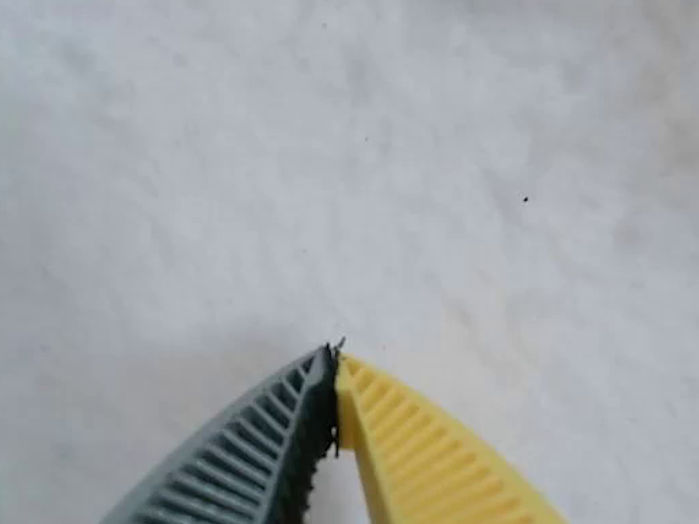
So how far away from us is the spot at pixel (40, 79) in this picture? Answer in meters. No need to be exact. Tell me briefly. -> From where the picture was taken, the spot at pixel (40, 79) is about 0.17 m away.
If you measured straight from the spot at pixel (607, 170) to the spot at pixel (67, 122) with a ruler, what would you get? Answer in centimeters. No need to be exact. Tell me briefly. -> From the spot at pixel (607, 170) to the spot at pixel (67, 122) it is 14 cm.
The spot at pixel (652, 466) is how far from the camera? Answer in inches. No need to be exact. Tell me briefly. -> The camera is separated from the spot at pixel (652, 466) by 5 in.
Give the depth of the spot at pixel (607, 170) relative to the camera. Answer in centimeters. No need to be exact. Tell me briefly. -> Along the camera's viewing axis, the spot at pixel (607, 170) is 14 cm out.
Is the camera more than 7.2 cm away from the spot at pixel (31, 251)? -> yes
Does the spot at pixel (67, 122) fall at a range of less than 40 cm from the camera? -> yes
